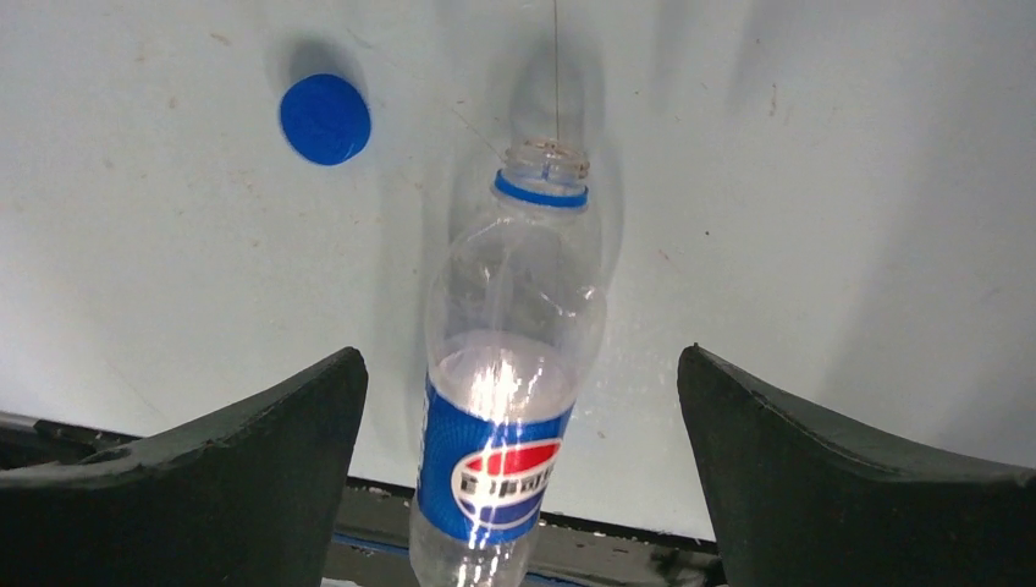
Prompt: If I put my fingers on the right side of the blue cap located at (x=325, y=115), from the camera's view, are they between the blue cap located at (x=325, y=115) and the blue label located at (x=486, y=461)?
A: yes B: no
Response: A

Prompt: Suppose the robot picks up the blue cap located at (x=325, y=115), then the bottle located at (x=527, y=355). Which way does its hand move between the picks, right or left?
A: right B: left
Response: A

